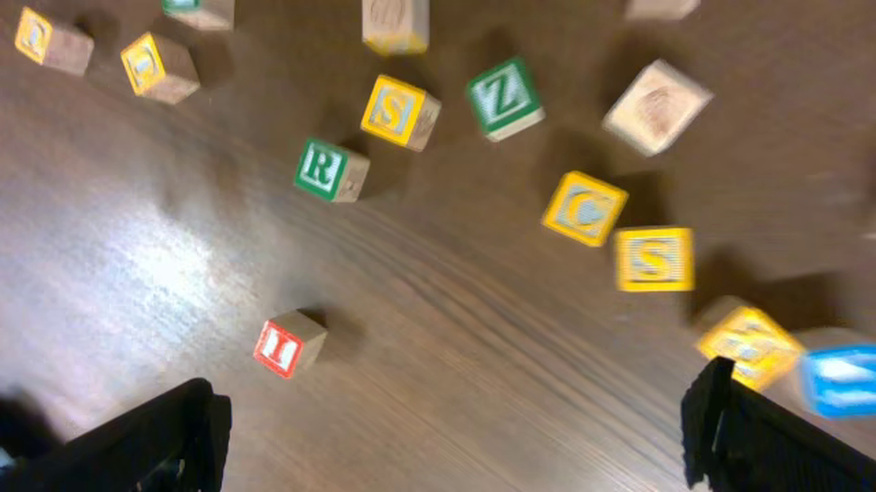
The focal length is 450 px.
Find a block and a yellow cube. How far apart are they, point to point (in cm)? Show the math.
Block: pixel (664, 100), depth ≈ 20.6 cm
Yellow cube: pixel (654, 250), depth ≈ 21.3 cm
Gap across the image ≈ 7.0 cm
Depth gap = 21.3 - 20.6 = 0.7 cm
Total distance = √(gap across the image² + depth gap²) = √(7.0² + 0.7²) = 7.0 cm
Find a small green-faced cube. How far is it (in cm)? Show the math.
Pixel: (503, 96)
Edges: (476, 114), (533, 86)
Apparent size = √((533 - 476)² + (114 - 86)²) = 64 px
Physical size ≈ 3.1 cm
Depth = focal length · physical size / apparent size = 450 · 3.1 / 64 = 21.8 cm
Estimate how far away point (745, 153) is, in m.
0.225
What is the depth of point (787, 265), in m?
0.223
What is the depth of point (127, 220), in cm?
35.6
